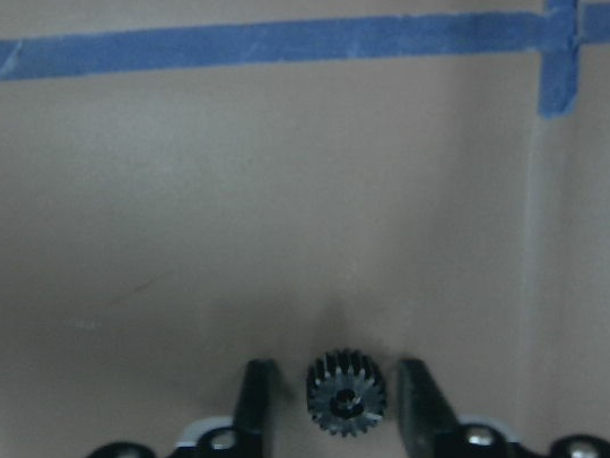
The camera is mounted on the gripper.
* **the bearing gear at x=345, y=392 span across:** 2.3 cm
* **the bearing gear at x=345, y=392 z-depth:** 13.7 cm
